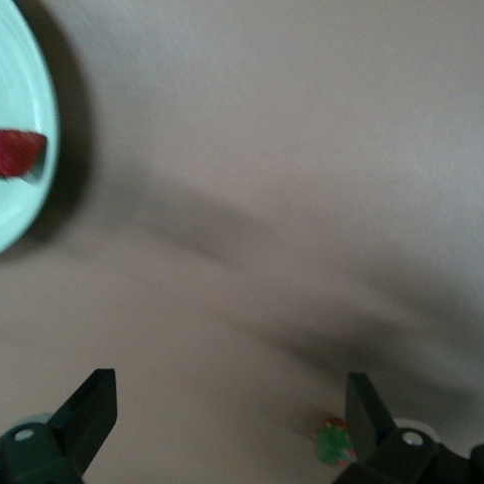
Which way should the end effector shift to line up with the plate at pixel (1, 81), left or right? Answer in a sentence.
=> To bring the tool in line with the plate at pixel (1, 81), nudge it left.
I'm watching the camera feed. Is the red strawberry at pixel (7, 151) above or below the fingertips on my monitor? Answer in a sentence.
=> In the frame, the red strawberry at pixel (7, 151) is above the fingertips.
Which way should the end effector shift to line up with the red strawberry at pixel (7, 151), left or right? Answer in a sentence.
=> To bring the tool in line with the red strawberry at pixel (7, 151), nudge it left.
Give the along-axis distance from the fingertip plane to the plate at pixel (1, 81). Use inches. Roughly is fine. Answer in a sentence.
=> The gripper's remaining advance to be level with the plate at pixel (1, 81) is 3 inches.
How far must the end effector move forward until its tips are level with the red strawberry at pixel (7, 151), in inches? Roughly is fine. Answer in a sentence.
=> Along the gripper's pointing direction, the red strawberry at pixel (7, 151) lies ahead of the fingertips by 3 inches.
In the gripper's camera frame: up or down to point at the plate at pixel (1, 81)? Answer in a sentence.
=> In this camera frame, the fingers aim at the plate at pixel (1, 81) once they move up.
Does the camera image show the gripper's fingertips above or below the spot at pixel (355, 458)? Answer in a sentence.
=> The gripper's fingertips appear above the spot at pixel (355, 458) in the camera image.
